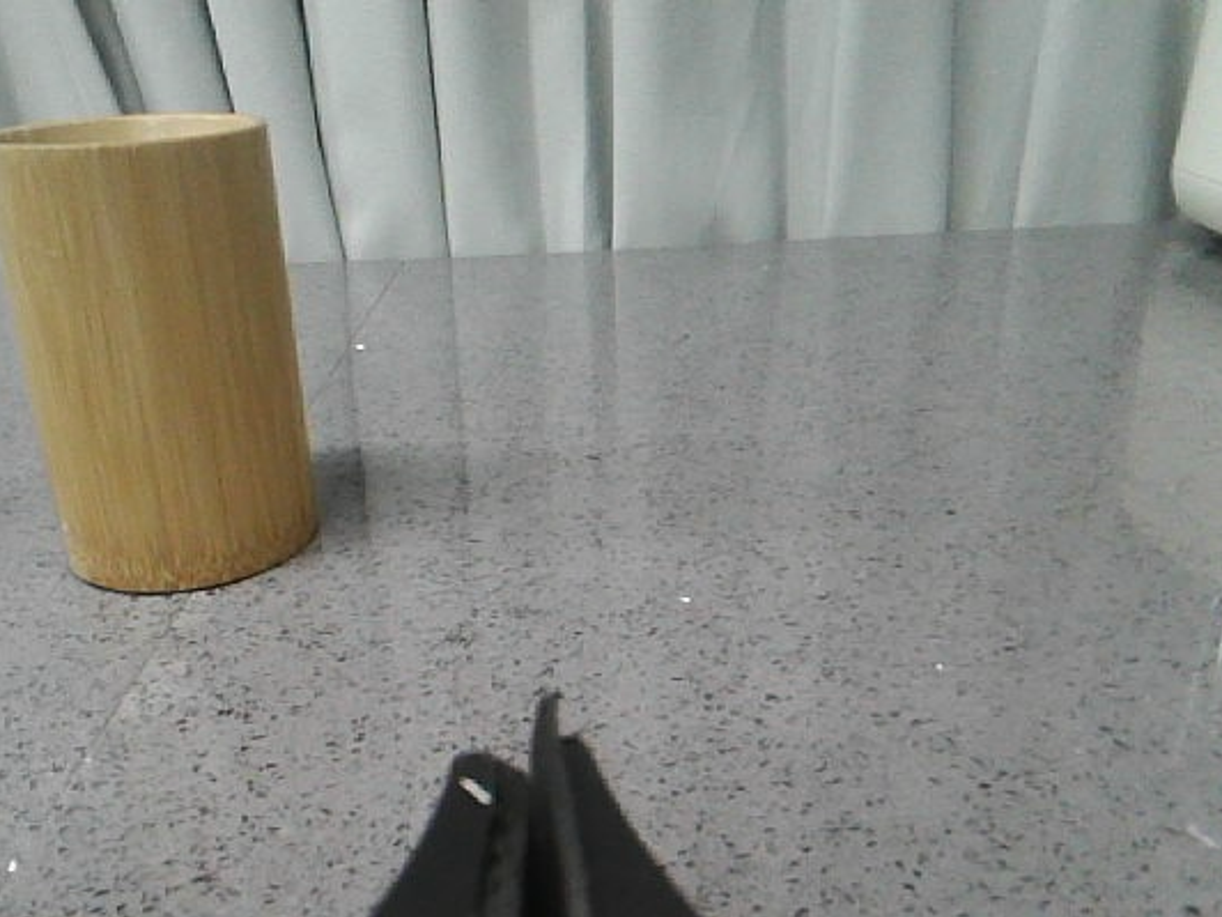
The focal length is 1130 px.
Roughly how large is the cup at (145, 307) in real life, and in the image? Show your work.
Physical span ≈ 15.0 cm
Endpoints: (118, 117), (185, 588)
Apparent span = sqrt((185 - 118)^2 + (588 - 117)^2) = 476 px
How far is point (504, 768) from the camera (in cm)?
10.9
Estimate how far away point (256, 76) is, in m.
0.714
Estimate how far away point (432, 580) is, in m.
0.343
